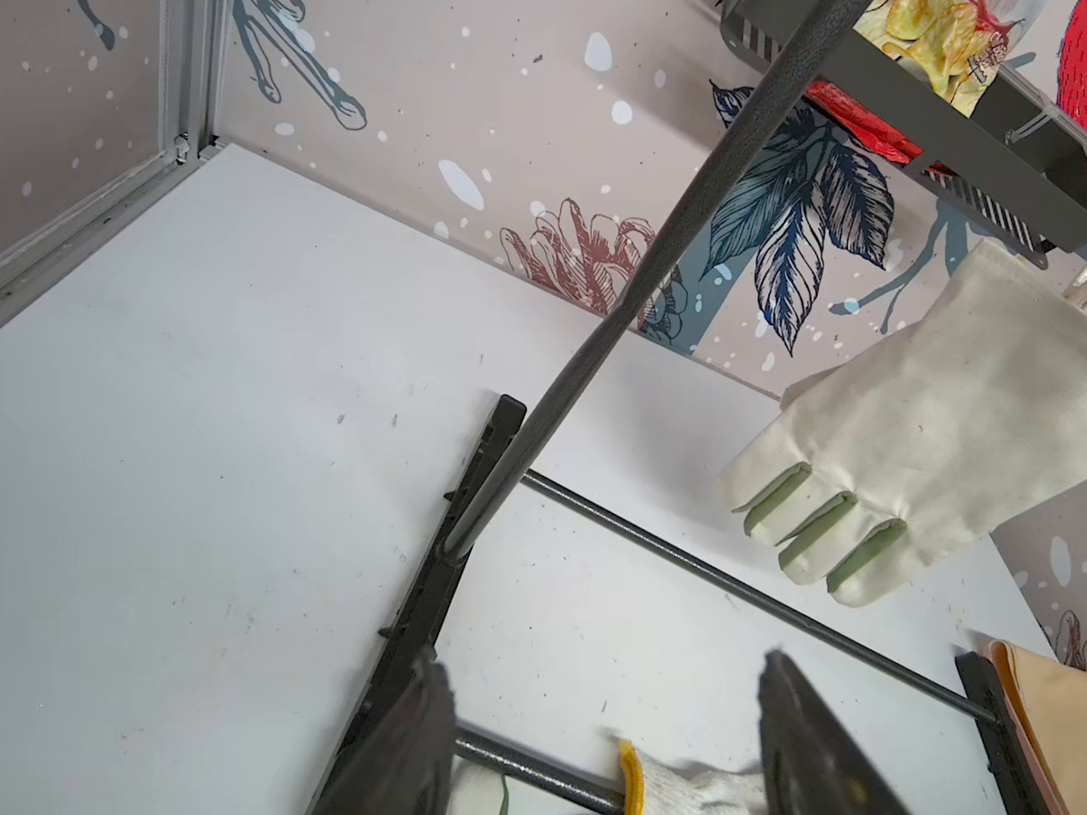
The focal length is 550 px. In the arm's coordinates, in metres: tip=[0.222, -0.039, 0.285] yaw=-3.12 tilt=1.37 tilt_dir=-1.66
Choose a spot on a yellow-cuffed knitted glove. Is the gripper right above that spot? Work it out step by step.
Yellow-cuffed knitted glove: pixel (680, 814)
Going straight down, the gripper lands: below the picture
Gap right in the picture ≈ 0.192 m
Gap up in the picture ≈ 0.051 m
Picture right, in the arm's axes = (cos(yaw), sin(yaw)) = (cos(-3.12), sin(-3.12)) = (-1.000, -0.022)
Picture up, in the arm's axes = (-sin(yaw), cos(yaw)) = (0.022, -1.000)
Move = gap right × picture right + gap up × picture up = 0.192 × (-1.000, -0.022) + 0.051 × (0.022, -1.000) = (-0.191, -0.055) m
Target = tip + move = (0.222, -0.039) + (-0.191, -0.055) = (0.031, -0.094) m
Length of the move = √((-0.191)² + (-0.055)²) = 0.199 m
Lined up (within 0.02 m)? 0.199 ≥ 0.02, so no
